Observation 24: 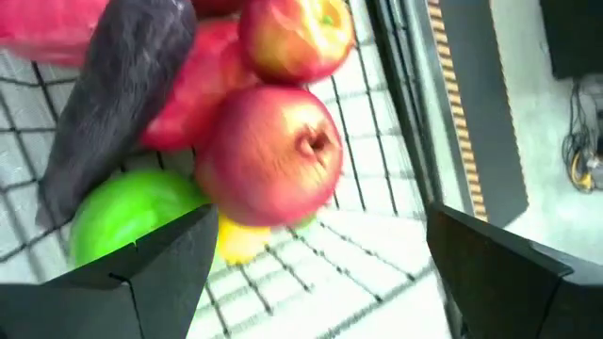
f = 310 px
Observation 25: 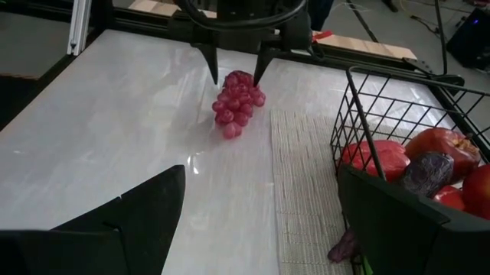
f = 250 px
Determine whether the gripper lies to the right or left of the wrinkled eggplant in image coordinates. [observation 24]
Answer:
Right.
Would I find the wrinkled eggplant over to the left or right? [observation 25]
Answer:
Right.
